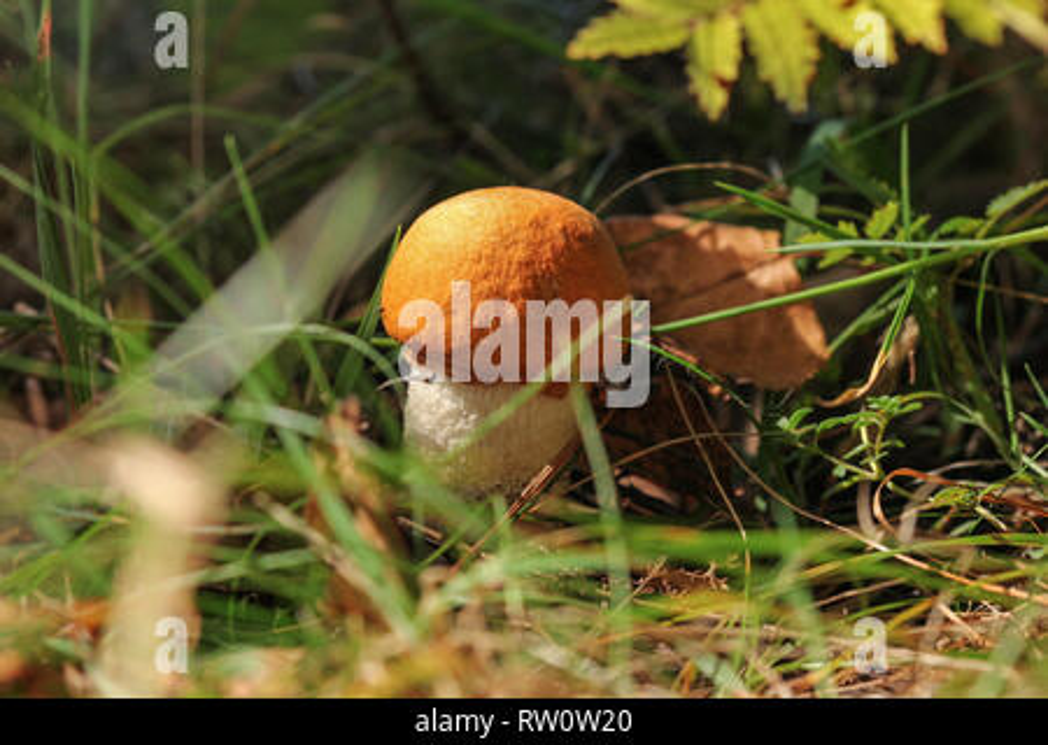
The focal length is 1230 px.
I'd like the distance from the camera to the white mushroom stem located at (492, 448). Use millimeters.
approx. 279 mm
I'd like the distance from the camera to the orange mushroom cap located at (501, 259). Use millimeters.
approx. 256 mm
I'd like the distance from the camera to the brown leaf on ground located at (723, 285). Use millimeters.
approx. 314 mm
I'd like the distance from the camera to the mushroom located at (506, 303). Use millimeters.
approx. 256 mm
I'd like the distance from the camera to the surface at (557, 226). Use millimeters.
approx. 262 mm
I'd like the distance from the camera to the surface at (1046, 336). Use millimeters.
approx. 329 mm
